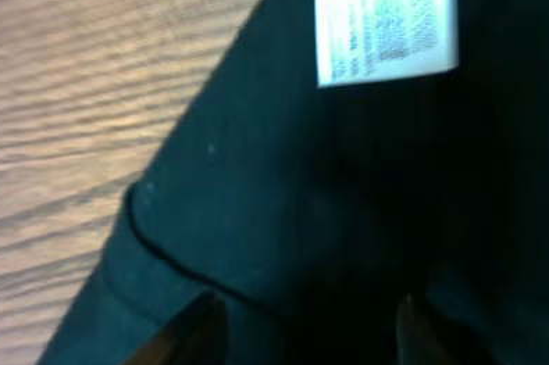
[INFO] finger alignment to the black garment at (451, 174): 40 millimeters right, 12 millimeters up.
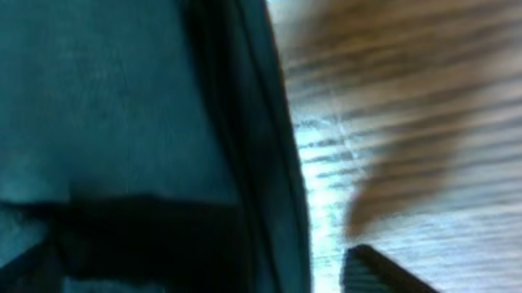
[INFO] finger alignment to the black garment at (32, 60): 35 millimeters left, 44 millimeters up.
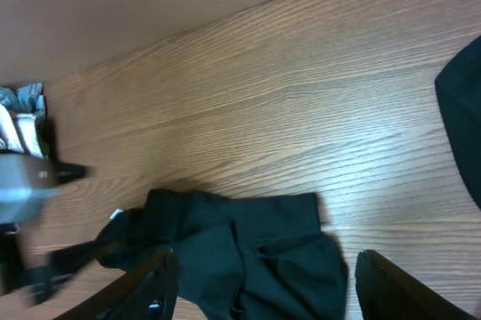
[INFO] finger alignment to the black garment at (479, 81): 263 millimeters right, 11 millimeters up.
